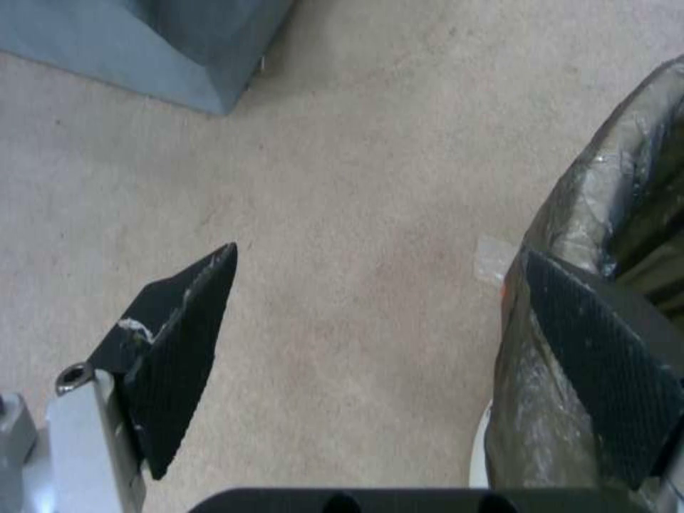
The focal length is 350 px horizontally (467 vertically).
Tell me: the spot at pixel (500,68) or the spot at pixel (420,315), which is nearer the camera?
spot at pixel (420,315)
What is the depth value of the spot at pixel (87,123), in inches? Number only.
22.8
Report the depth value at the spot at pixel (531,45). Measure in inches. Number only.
19.3
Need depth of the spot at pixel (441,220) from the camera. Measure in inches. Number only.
16.6
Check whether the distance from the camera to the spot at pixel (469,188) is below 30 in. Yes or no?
yes
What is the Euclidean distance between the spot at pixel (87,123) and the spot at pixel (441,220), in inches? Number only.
23.2
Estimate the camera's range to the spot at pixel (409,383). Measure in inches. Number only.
13.8
